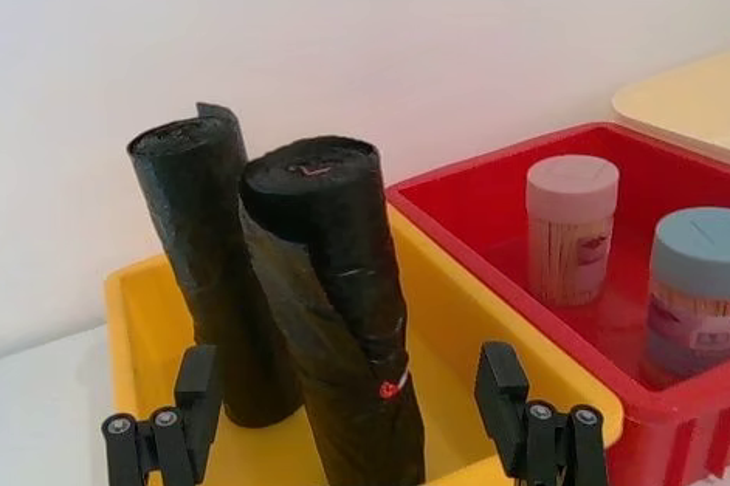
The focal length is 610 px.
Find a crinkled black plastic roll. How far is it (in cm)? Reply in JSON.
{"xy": [196, 243], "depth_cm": 27.7}
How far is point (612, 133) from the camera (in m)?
0.463
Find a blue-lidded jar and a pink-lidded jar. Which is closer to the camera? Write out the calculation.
Blue-lidded jar: at (710, 290), depth ≈ 28.4 cm
Pink-lidded jar: at (574, 229), depth ≈ 37.1 cm
Comparison: 28.4 < 37.1
Closer: blue-lidded jar
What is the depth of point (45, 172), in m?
0.381
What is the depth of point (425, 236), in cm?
36.7
